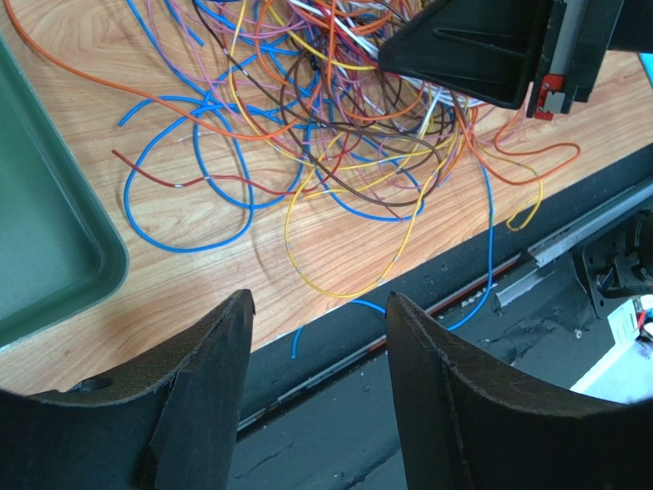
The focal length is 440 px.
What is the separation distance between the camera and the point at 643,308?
17.01 inches

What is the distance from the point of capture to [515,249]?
1.173 feet

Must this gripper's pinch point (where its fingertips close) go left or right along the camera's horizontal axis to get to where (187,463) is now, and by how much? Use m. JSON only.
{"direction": "left", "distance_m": 0.022}

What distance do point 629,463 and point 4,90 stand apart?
238mm

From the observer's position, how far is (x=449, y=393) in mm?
78

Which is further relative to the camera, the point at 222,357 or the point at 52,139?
the point at 52,139

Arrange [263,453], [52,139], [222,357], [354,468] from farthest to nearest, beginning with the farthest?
[354,468] → [263,453] → [52,139] → [222,357]

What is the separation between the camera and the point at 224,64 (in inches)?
9.37

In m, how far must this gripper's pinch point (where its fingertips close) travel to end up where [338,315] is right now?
0.125

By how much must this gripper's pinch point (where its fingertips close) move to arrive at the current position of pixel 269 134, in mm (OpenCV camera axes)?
(-28, -79, 84)

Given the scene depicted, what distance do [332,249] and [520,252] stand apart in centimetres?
18.1

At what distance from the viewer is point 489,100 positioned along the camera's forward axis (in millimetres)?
211

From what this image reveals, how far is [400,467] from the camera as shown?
27.8 cm

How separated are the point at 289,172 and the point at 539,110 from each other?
131 mm

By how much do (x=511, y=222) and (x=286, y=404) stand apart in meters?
0.228

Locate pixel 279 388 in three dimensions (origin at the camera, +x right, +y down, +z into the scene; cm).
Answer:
(-2.7, 8.2, 25.0)

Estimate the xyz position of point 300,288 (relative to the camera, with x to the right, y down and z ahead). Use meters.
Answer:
(-0.015, 0.025, 0.256)

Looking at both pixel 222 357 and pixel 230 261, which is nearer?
pixel 222 357

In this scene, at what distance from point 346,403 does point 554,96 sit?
0.644ft

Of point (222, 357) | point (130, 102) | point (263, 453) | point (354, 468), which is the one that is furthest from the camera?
point (354, 468)

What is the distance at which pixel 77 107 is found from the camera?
0.663 ft

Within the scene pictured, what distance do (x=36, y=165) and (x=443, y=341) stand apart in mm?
189

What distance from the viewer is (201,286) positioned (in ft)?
0.746

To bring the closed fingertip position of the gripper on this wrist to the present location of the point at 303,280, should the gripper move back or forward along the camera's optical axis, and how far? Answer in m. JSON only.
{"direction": "forward", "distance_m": 0.107}

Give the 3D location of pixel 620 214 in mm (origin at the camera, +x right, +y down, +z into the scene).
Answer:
(280, -30, 421)

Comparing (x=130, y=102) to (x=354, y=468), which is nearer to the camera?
(x=130, y=102)

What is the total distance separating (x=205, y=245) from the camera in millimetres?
229
